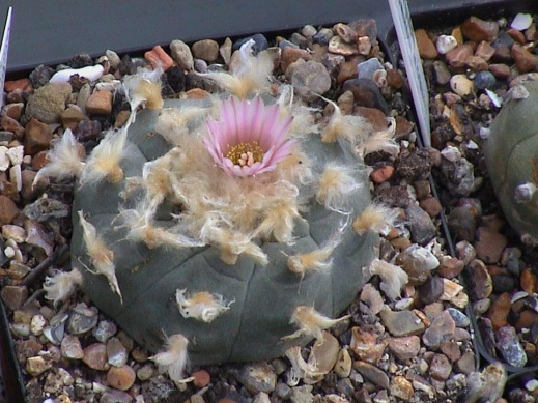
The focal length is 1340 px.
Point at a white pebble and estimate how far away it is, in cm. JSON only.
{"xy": [80, 72], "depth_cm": 36.6}
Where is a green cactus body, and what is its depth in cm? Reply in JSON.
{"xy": [216, 277], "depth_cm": 29.8}
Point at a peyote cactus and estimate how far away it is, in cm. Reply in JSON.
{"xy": [223, 218], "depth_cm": 28.9}
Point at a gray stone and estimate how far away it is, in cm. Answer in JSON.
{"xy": [401, 322], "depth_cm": 34.0}
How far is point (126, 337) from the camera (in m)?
0.330
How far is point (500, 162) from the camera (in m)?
0.350
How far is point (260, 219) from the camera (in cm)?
29.2
